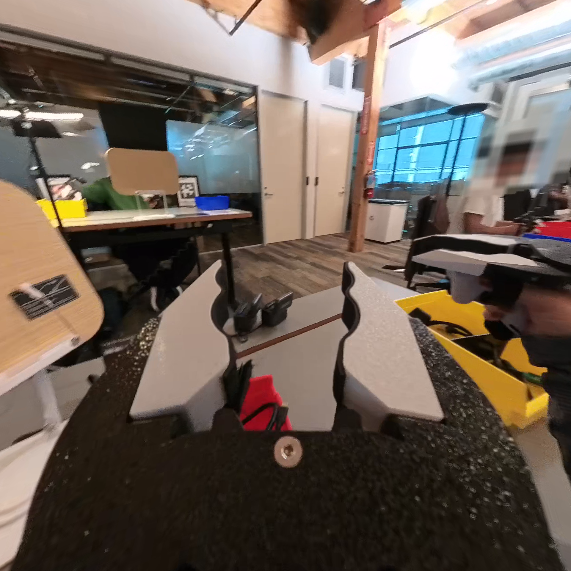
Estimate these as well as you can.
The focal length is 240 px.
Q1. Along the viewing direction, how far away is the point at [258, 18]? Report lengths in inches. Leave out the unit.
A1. 126.4

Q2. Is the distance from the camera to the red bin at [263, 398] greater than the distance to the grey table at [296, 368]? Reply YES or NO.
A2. NO

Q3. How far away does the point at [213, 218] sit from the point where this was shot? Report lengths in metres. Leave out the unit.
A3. 1.627

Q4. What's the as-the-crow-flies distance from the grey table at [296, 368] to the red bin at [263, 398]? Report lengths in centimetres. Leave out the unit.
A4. 17.1

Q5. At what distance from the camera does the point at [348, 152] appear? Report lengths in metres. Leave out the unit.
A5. 4.987

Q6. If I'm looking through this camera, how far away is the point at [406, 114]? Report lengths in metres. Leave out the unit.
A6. 4.721

